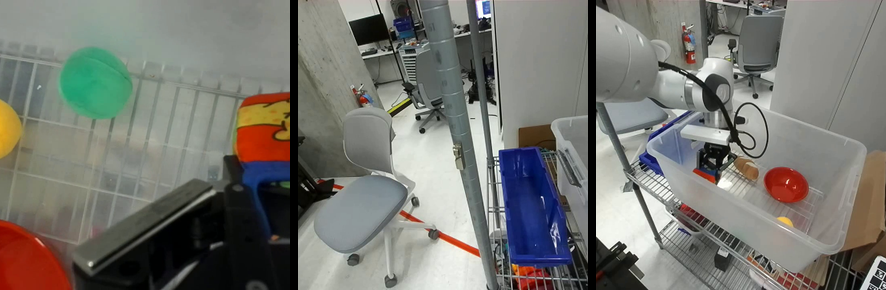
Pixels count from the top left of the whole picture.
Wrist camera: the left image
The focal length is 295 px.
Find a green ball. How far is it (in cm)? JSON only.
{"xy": [96, 83], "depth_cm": 25.0}
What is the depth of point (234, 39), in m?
0.217
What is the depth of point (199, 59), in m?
0.266
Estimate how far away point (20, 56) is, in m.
0.321
